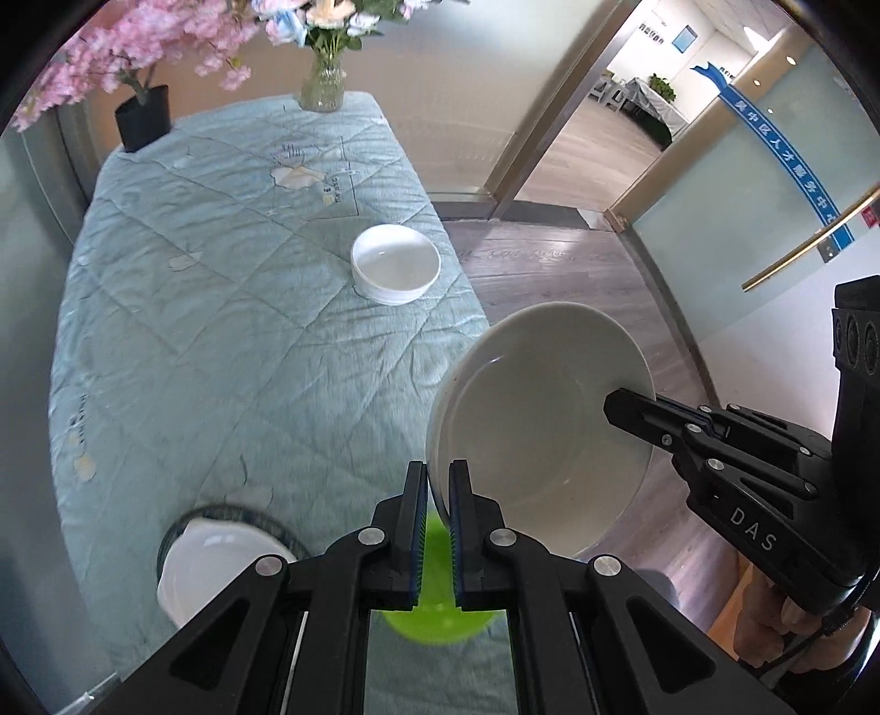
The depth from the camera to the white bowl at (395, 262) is 39.1cm.
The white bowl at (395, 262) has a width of 10.6cm.
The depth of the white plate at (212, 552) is 22.2cm.
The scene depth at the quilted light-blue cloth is 30.1cm.
